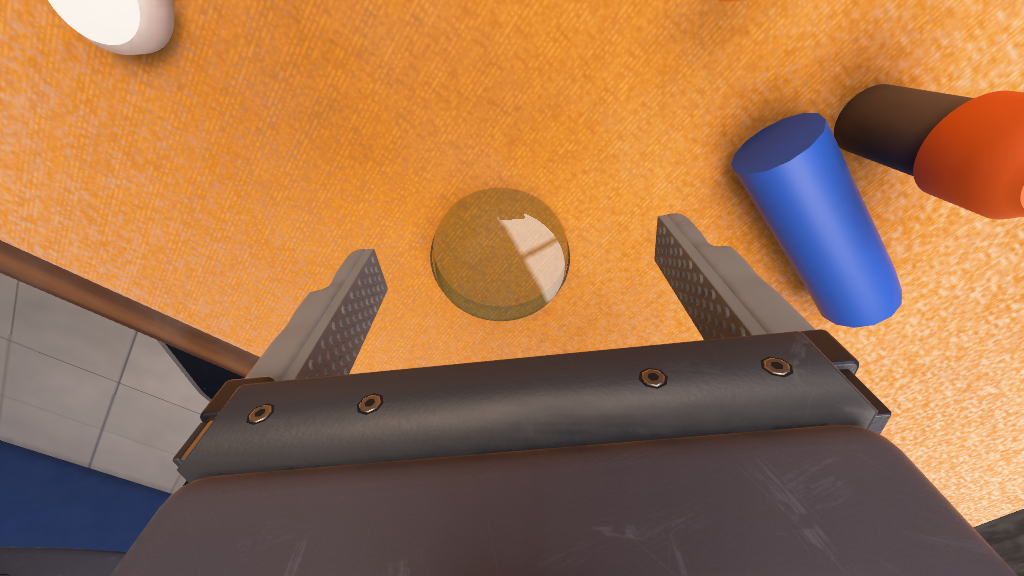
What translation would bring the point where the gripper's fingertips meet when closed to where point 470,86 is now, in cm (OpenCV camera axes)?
(-2.1, -8.3, 3.0)

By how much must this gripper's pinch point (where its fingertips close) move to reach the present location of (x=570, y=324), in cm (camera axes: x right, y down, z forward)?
(3.8, 3.8, 11.0)

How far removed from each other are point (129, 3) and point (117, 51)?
0.082ft

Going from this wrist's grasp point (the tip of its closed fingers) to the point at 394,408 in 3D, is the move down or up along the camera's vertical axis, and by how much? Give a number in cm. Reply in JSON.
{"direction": "down", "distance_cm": 3.5}

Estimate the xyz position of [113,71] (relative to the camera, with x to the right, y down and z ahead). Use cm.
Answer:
(-18.6, -10.1, 18.9)

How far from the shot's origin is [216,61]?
187 mm

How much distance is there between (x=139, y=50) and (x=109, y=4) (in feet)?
0.057

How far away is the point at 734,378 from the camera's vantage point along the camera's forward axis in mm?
68

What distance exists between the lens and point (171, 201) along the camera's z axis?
22.4cm

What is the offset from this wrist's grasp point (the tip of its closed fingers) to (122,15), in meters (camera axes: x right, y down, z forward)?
(-0.160, -0.097, 0.001)

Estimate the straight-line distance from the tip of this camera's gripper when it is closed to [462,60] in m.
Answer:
0.098

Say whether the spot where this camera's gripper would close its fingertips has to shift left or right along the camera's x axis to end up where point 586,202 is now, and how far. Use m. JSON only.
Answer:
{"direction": "right", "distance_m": 0.040}

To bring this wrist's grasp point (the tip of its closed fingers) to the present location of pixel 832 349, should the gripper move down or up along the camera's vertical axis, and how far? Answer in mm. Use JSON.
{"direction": "down", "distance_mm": 27}

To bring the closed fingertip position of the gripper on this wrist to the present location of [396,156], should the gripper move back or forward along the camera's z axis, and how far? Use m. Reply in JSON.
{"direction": "forward", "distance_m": 0.048}

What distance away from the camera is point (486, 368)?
0.252 feet

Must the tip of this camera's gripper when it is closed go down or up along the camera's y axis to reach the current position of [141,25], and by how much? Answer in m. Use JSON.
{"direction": "up", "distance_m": 0.095}

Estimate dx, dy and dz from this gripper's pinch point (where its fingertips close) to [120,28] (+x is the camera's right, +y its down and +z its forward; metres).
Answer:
(-0.164, -0.094, 0.004)

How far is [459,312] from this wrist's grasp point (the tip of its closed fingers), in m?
0.114

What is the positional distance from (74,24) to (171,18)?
0.034 m

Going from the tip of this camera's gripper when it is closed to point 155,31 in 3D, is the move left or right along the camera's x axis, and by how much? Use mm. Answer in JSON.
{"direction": "left", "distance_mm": 154}
